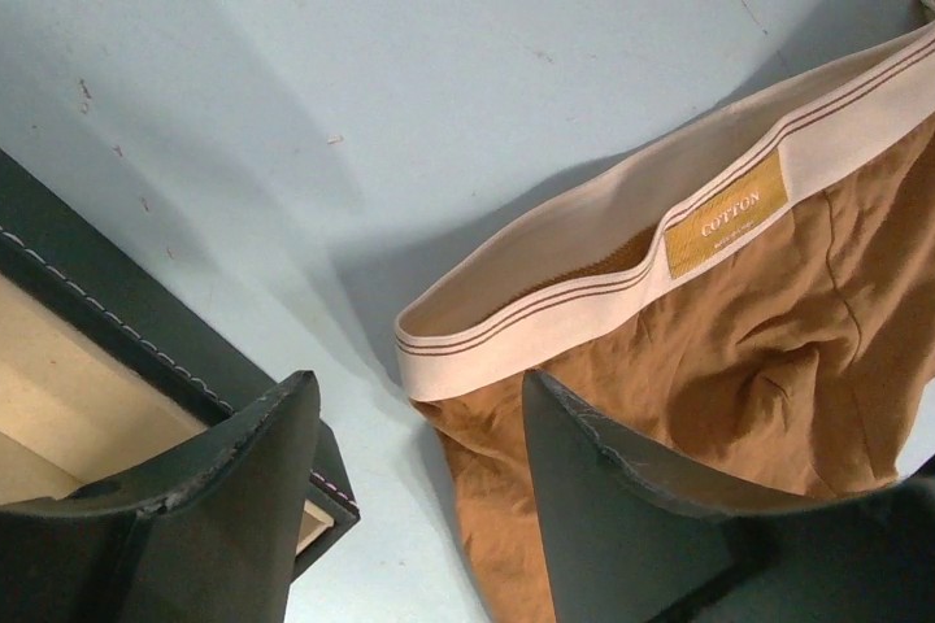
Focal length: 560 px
If we only count the gripper's forward direction, how far is the underwear from the fingertips? Answer: 6.4 cm
